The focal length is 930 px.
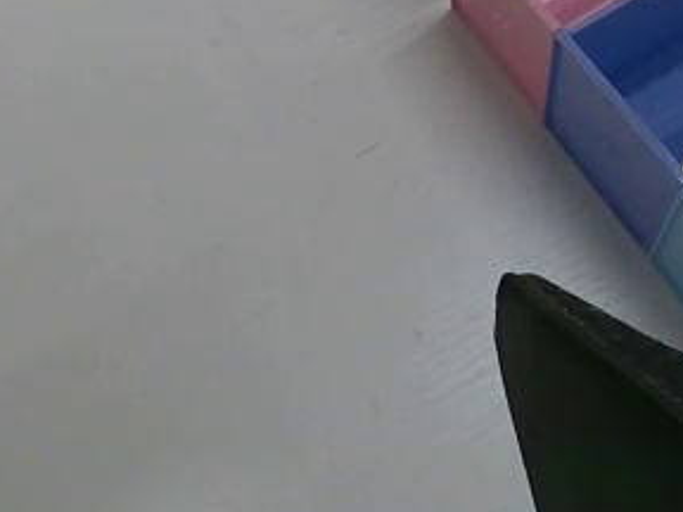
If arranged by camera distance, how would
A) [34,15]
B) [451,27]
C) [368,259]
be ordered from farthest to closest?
[34,15]
[451,27]
[368,259]

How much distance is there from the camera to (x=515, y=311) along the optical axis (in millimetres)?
145

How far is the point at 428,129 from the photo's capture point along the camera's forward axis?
426 mm

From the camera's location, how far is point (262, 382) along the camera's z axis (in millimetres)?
397

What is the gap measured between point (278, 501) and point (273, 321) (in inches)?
2.94

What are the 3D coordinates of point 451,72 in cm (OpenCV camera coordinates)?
(5.1, -8.6, 43.4)

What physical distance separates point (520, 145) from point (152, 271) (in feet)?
0.571

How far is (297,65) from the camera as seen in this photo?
445mm

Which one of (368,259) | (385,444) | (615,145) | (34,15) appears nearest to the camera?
(615,145)

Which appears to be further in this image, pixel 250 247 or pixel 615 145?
pixel 250 247

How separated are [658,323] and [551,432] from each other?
27.5 centimetres

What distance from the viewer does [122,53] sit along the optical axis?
0.460 m

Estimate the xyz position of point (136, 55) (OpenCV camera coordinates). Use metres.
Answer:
(-0.104, -0.102, 0.458)

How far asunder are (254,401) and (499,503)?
0.105 m

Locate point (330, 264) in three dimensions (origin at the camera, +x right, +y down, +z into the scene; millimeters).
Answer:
(-5, 3, 410)

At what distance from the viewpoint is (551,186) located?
41.0 cm

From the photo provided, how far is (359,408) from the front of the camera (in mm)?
389

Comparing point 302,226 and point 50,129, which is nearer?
point 302,226

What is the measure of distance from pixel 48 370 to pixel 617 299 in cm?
24.6

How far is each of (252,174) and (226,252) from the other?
0.039 metres

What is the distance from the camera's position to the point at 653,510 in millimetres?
98

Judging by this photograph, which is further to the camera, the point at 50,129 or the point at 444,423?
the point at 50,129

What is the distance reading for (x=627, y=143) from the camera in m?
0.348
